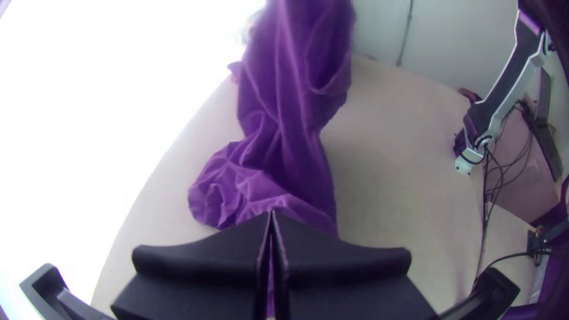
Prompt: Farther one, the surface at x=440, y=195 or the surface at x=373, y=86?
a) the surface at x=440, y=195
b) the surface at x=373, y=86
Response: b) the surface at x=373, y=86

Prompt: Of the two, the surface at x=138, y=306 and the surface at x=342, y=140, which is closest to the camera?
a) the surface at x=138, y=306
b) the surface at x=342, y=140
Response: a) the surface at x=138, y=306

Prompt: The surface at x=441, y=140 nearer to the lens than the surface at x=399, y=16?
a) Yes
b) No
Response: a) Yes

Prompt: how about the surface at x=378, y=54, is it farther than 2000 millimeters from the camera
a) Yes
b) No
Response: b) No

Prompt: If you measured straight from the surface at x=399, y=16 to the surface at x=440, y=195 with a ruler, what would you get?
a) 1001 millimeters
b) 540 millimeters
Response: a) 1001 millimeters

